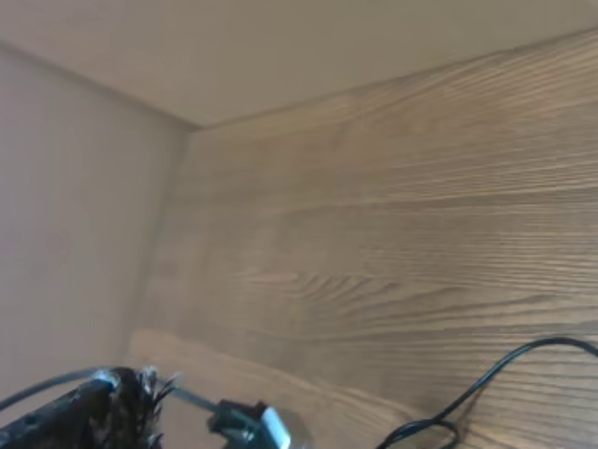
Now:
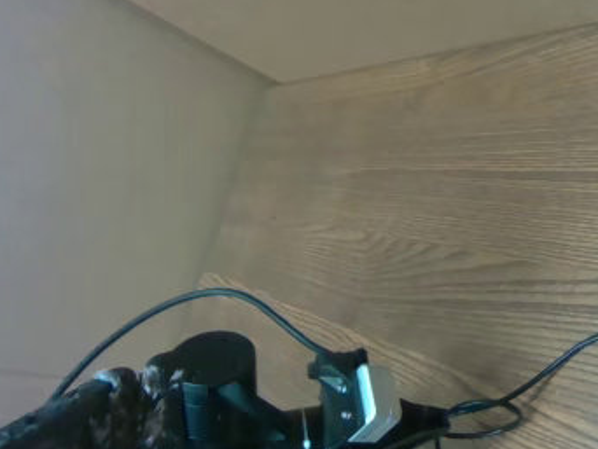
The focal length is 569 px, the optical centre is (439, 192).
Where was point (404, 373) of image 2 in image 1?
[346, 412]
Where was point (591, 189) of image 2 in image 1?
[513, 211]
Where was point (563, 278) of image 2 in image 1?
[494, 301]
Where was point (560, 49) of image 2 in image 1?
[474, 78]
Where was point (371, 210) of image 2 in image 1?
[303, 250]
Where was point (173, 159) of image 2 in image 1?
[93, 214]
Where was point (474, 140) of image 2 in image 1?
[399, 172]
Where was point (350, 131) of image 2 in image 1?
[277, 172]
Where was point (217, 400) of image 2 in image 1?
out of view
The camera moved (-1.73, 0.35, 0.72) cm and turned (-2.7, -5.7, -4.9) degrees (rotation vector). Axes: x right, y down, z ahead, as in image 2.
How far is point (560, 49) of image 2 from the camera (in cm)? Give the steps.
Match in image 1: (474, 78)
Lens distortion: small
Without the rotation = (474, 78) rotated by (2.7, 5.7, 4.9) degrees = (543, 54)
Parallax in x = 543 - 560 = -17 px
Pixels from centre = 543 - 439 = 104 px
Depth = (focal length · move right - pixels from centre · move ahead) / parallax = (569 · (-1.73) - 104 · 0.72) / (-17) = (-984.37 - 74.88) / (-17) = -1059.25 / (-17) = 62.3 cm
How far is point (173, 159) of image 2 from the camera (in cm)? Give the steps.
Match in image 1: (93, 214)
Lens distortion: small
Without the rotation = (93, 214) rotated by (2.7, 5.7, 4.9) degrees = (167, 161)
Parallax in x = 167 - 173 = -6 px, too small to triangulate
Depth ≈ 103.8 cm
